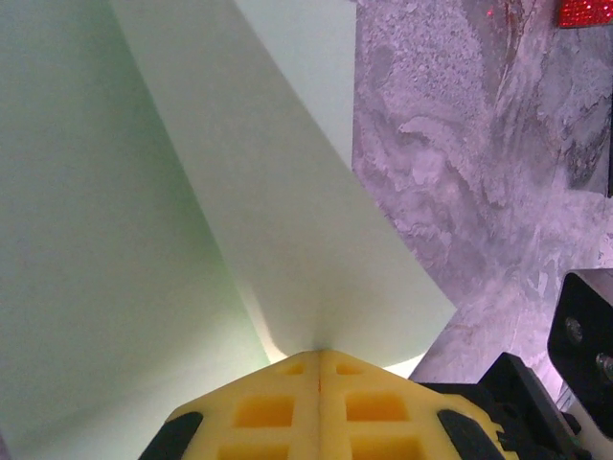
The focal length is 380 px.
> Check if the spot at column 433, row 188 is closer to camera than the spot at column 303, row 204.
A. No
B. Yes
A
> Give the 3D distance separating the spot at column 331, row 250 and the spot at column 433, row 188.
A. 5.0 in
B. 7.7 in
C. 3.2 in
C
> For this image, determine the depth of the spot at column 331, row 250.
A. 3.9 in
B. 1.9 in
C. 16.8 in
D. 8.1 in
A
